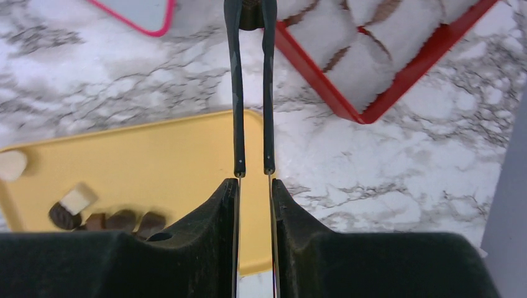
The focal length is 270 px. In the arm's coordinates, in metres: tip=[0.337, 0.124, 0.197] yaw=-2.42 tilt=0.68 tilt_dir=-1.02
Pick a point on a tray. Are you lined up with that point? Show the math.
Tray: at (152, 167)
Going straight down, the gripper lands at: (240, 135)
Error right in the picture ≈ -0.103 m
Error up in the picture ≈ -0.034 m
Picture right, in the arm's axes = (cos(yaw), sin(yaw)) = (cos(-2.42), sin(-2.42)) = (-0.751, -0.661)
Picture up, in the arm's axes = (-sin(yaw), cos(yaw)) = (0.661, -0.751)
Move = error right * picture right + error up * picture up = -0.103 * (-0.751, -0.661) + (-0.034) * (0.661, -0.751) = (0.055, 0.094) m
Goal = tip + move = (0.337, 0.124) + (0.055, 0.094) = (0.392, 0.218) m
Length of the move = sqrt(0.055^2 + 0.094^2) = 0.109 m
Lined up (within 0.02 m)? 0.109 >= 0.02, so no
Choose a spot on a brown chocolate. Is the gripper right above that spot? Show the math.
Brown chocolate: at (66, 220)
Going straight down, the gripper lands at: (240, 135)
Error right in the picture ≈ -0.200 m
Error up in the picture ≈ -0.090 m
Picture right, in the arm's axes = (cos(yaw), sin(yaw)) = (cos(-2.42), sin(-2.42)) = (-0.751, -0.661)
Picture up, in the arm's axes = (-sin(yaw), cos(yaw)) = (0.661, -0.751)
Move = error right * picture right + error up * picture up = -0.200 * (-0.751, -0.661) + (-0.090) * (0.661, -0.751) = (0.091, 0.200) m
Goal = tip + move = (0.337, 0.124) + (0.091, 0.200) = (0.428, 0.324) m
Length of the move = sqrt(0.091^2 + 0.200^2) = 0.220 m
Lined up (within 0.02 m)? 0.220 >= 0.02, so no
